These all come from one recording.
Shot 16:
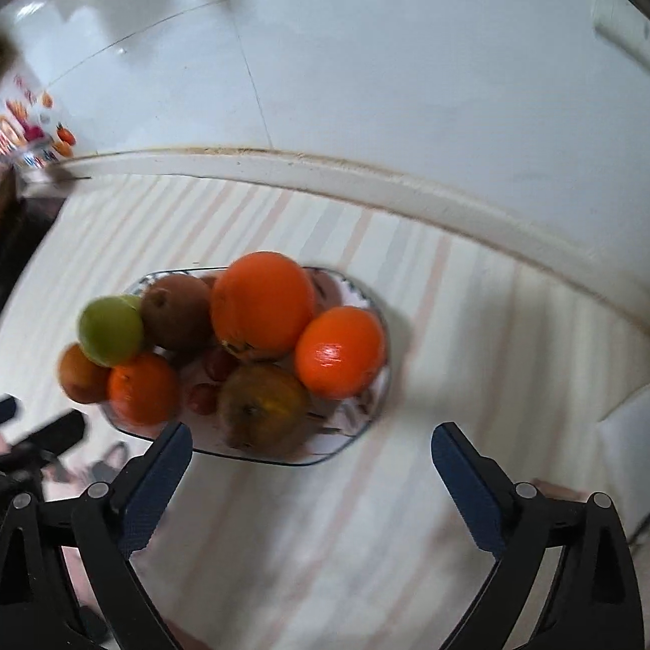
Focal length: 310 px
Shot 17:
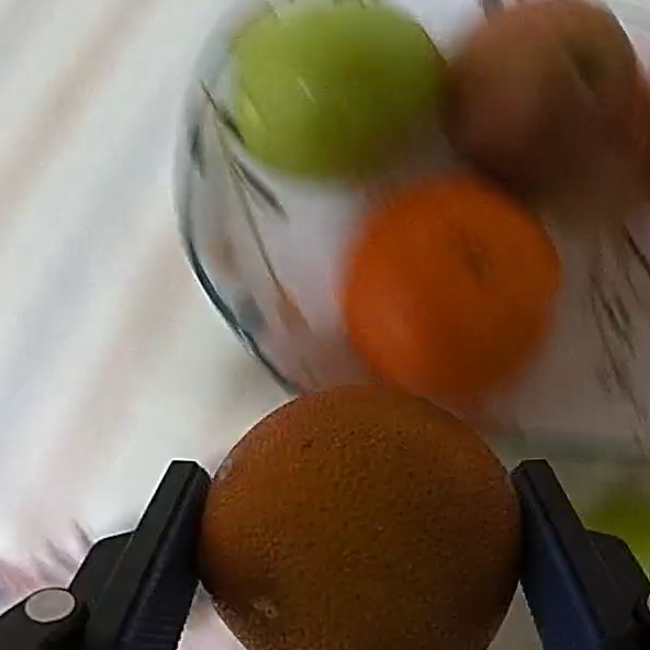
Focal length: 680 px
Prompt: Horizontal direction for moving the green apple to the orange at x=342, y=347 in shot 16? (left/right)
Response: right

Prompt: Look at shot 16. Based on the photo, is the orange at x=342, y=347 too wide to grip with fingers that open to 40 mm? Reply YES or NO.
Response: YES.

